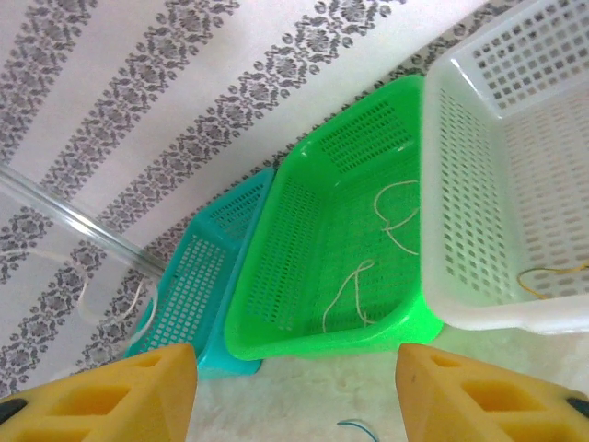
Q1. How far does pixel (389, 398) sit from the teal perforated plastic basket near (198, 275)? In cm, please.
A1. 46.4 cm

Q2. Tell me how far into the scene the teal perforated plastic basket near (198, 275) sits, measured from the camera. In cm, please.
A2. 70.5 cm

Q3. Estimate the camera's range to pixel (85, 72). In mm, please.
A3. 581 mm

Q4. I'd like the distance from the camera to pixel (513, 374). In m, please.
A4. 0.072 m

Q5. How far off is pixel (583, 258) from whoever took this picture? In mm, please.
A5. 284 mm

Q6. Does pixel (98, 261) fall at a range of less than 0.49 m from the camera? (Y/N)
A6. N

